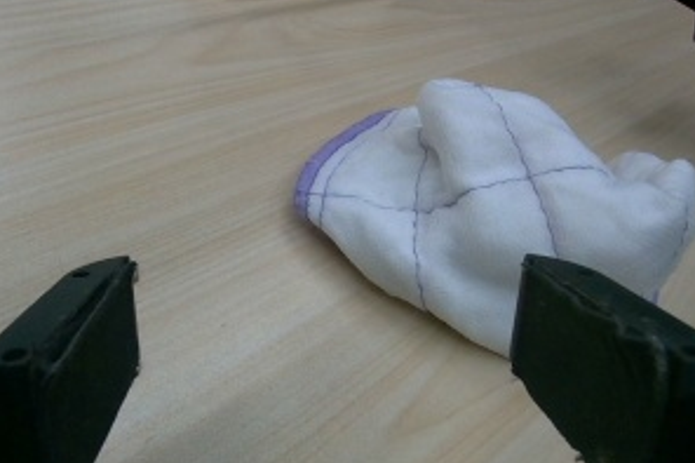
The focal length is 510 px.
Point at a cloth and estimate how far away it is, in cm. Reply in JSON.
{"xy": [461, 182], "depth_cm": 16.5}
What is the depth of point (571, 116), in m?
0.30
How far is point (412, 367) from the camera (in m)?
0.16
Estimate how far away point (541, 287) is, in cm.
8.6
